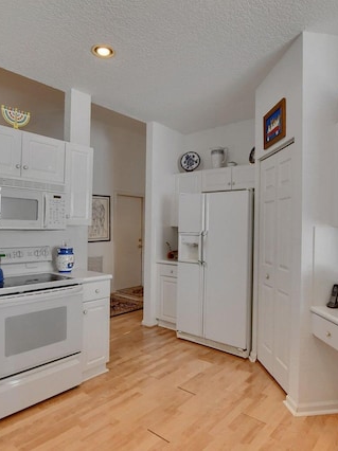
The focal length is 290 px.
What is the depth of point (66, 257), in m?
2.81
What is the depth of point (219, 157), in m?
3.96
